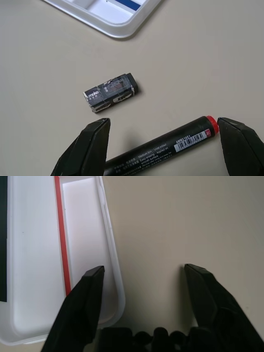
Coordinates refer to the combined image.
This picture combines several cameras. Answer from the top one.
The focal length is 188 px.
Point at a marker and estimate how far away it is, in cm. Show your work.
Location: (157, 152)
Opposite edges: (151, 140), (161, 162)
Size in the image = sqrt((161 - 151)^2 + (162 - 140)^2) = 24 px
Physical size ≈ 1.8 cm
Distance = focal length * physical size / size in the image = 188 * 1.8 / 24 = 14.1 cm
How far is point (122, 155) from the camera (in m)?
0.141
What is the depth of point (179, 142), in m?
0.140
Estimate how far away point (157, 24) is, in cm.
19.2
